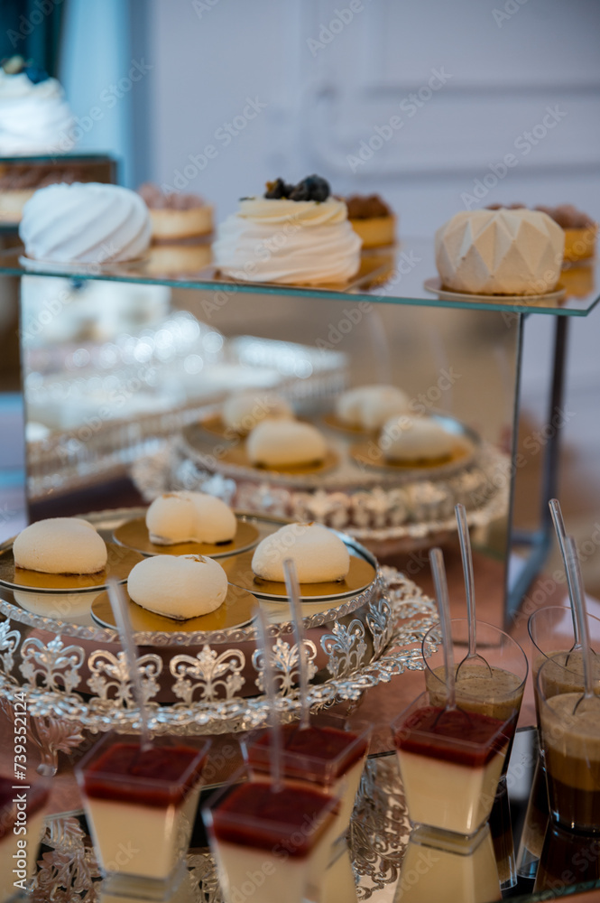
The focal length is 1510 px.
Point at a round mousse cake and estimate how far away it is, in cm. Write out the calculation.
Location: (289, 237)
Edge pixels: (215, 242), (355, 235)
Apparent size = √((355 - 215)² + (242 - 235)²) = 140 px
Actual size ≈ 8.0 cm
Distance from the camera = focal length · actual size / apparent size = 1510 · 8.0 / 140 = 86.3 cm
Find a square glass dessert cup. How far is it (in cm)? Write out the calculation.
Location: (142, 809)
Edge pixels: (138, 737), (138, 894)
Apparent size = 894 - 737 = 157 px
Actual size ≈ 6.7 cm
Distance from the camera = focal length · actual size / apparent size = 1510 · 6.7 / 157 = 64.4 cm
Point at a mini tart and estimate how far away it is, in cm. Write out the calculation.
Location: (181, 221)
Edge pixels: (152, 224), (212, 219)
Apparent size = √((212 - 152)² + (224 - 219)²) = 60 px
Actual size ≈ 4.0 cm
Distance from the camera = focal length · actual size / apparent size = 1510 · 4.0 / 60 = 100.7 cm
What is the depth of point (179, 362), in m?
1.353
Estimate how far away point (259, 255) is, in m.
0.855
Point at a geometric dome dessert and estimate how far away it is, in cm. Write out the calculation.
Location: (500, 252)
Edge pixels: (436, 252), (562, 252)
Apparent size = 562 - 436 = 126 px
Actual size ≈ 6.9 cm
Distance from the camera = focal length · actual size / apparent size = 1510 · 6.9 / 126 = 82.7 cm
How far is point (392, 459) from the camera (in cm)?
102.8
